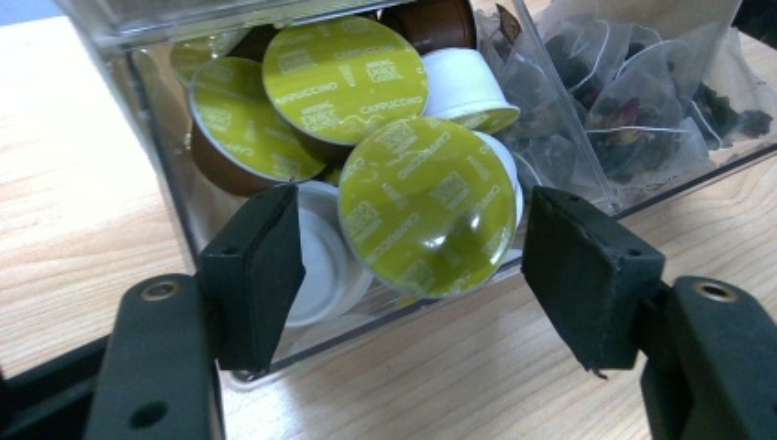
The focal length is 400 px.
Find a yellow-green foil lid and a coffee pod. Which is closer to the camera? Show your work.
Yellow-green foil lid: pixel (427, 197), depth ≈ 11.2 cm
Coffee pod: pixel (468, 101), depth ≈ 13.9 cm
Comparison: 11.2 < 13.9
Closer to the camera: yellow-green foil lid
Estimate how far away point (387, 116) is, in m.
0.121
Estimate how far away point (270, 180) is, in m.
0.131
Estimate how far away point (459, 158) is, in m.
0.117
